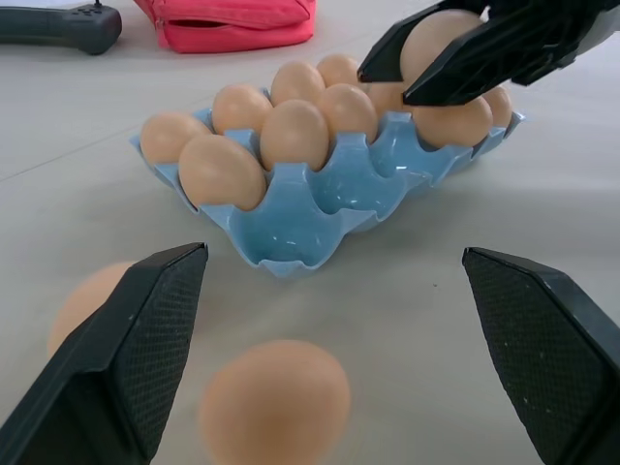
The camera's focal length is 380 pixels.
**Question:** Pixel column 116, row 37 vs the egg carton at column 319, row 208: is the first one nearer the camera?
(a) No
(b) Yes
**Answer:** a

